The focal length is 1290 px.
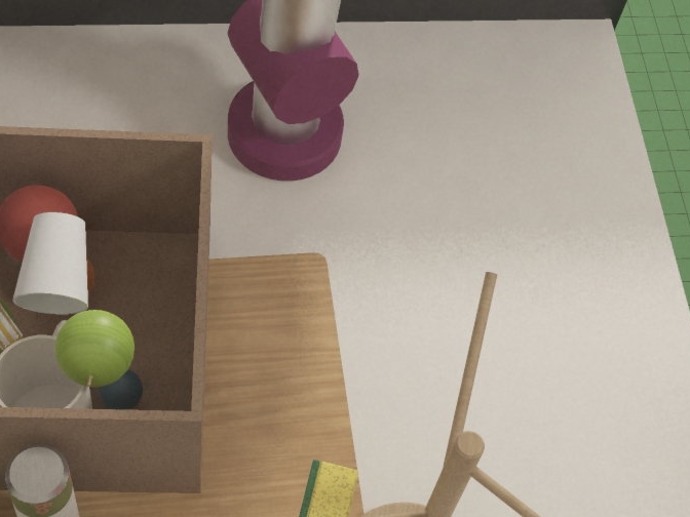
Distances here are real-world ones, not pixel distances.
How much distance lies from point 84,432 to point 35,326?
0.767 ft

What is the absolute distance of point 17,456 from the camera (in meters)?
1.09

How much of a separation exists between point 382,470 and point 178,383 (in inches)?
8.69

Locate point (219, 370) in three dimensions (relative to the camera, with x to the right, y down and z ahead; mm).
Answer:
(-127, 114, 1297)

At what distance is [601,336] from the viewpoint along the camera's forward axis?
1.36 m

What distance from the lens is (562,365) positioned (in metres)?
1.34

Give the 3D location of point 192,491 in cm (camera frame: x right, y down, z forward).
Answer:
(-14.5, 22.3, 122.4)

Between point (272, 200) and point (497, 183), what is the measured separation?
10.08 inches

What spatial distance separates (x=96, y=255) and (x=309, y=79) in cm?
29.3

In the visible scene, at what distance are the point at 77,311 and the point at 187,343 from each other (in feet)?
0.48

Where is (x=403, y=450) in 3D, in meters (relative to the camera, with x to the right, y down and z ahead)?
(0.057, 0.191, 1.273)

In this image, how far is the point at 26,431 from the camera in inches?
43.05

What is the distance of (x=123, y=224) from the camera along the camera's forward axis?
135.4cm

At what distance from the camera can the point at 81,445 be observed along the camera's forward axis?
112.3cm

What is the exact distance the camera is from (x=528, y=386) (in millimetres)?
1325

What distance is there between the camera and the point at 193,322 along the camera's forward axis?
51.92 inches

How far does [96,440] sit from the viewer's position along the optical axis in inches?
43.85

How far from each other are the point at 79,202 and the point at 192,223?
0.393 feet
